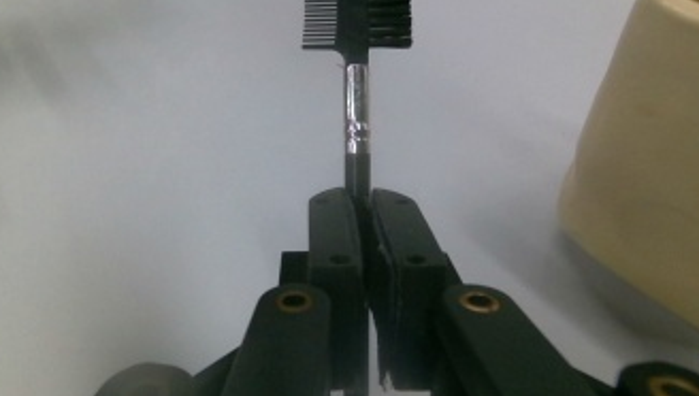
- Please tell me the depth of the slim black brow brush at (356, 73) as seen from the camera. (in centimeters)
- 8.7 centimeters
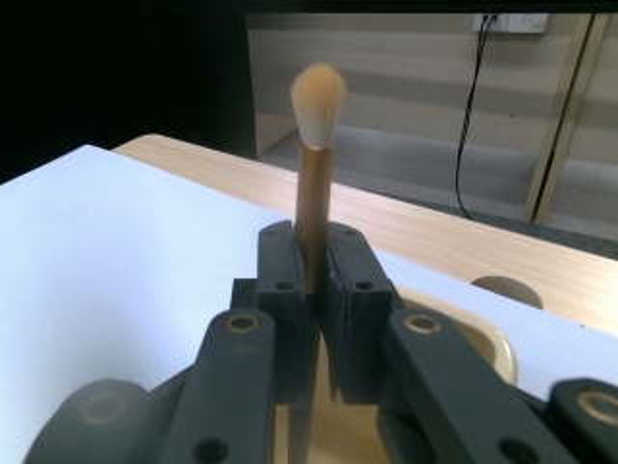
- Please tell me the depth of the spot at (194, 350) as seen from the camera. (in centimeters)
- 26.7 centimeters
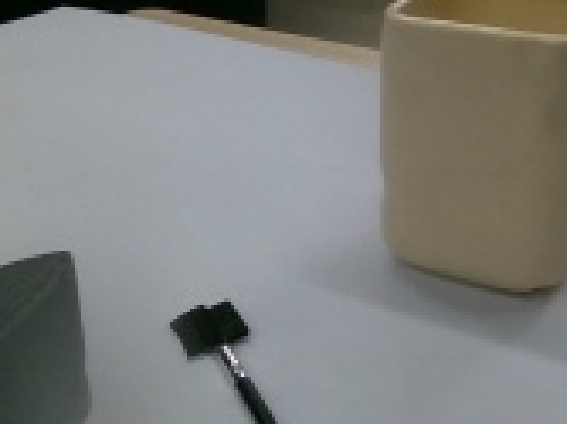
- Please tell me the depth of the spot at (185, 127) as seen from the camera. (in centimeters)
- 47.0 centimeters
